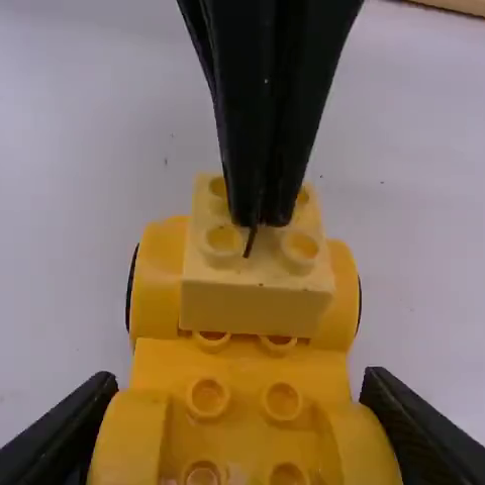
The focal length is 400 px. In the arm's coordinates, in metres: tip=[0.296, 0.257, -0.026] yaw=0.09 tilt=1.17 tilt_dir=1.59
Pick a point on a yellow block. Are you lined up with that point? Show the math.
Yellow block: pixel (275, 292)
Where the gripper would land if lowered straight down: (244, 392)
Gap right in the image ≈ 0.003 m
Gap up in the image ≈ 0.012 m
Image right, in the arm's axes = (cos(yaw), sin(yaw)) = (cos(0.09), sin(0.09)) = (0.996, 0.090)
Image up, in the arm's axes = (-sin(yaw), cos(yaw)) = (-0.090, 0.996)
Move = gap right * image right + gap up * image up = 0.003 * (0.996, 0.090) + 0.012 * (-0.090, 0.996) = (0.002, 0.012) m
Goal = tip + move = (0.296, 0.257) + (0.002, 0.012) = (0.298, 0.269) m
Distance to move = sqrt(0.002^2 + 0.012^2) = 0.012 m
Lined up (within 0.02 m)? 0.012 < 0.02, so yes
